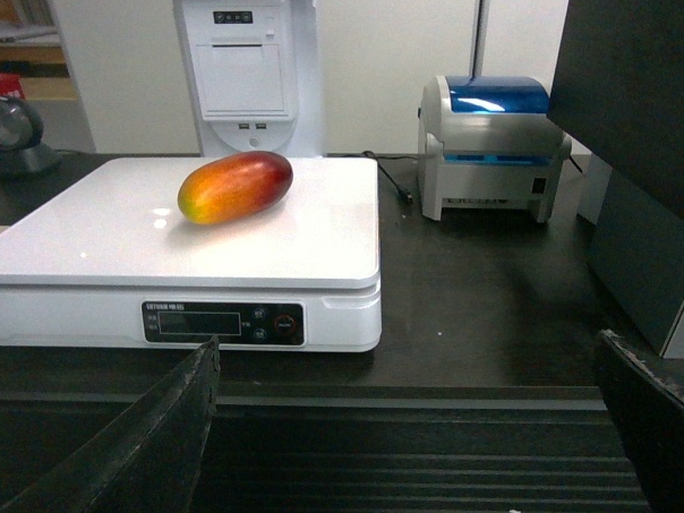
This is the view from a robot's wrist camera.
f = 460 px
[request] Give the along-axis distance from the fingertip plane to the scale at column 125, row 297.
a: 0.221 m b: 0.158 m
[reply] a
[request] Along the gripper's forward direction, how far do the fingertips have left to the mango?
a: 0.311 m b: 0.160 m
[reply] a
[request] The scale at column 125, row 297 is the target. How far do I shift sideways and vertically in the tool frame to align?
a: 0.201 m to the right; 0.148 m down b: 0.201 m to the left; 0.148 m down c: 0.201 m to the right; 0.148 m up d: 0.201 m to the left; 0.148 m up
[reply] b
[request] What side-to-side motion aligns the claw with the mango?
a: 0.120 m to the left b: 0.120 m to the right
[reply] a
